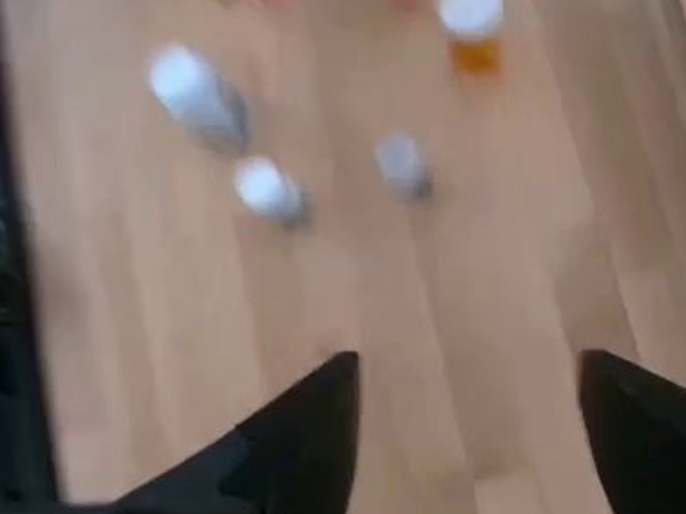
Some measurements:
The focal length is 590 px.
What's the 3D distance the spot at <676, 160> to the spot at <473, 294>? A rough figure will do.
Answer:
7 in
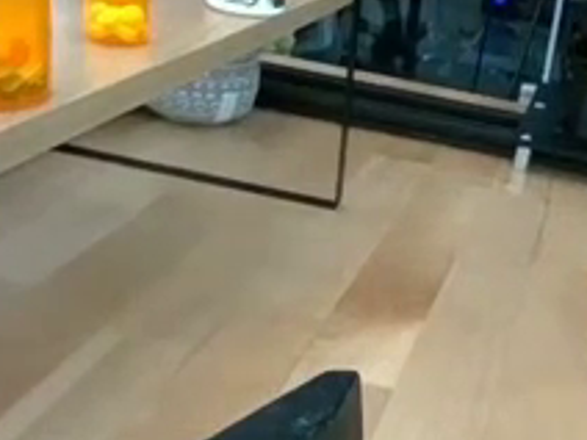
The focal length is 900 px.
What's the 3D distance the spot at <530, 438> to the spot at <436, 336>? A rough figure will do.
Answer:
4 in
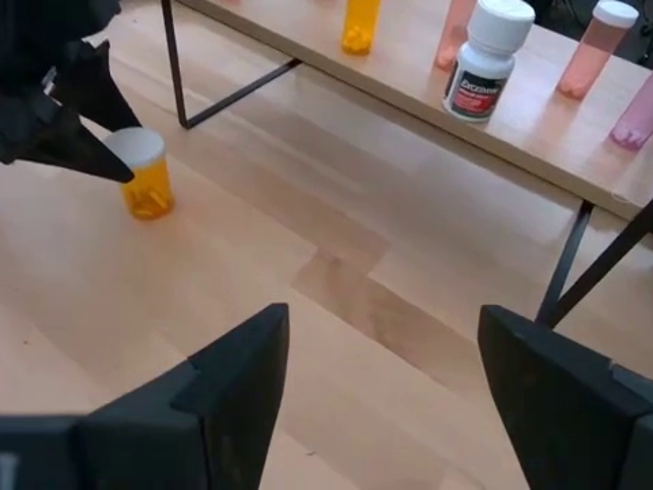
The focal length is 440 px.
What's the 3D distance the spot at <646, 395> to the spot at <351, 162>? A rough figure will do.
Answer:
17 in
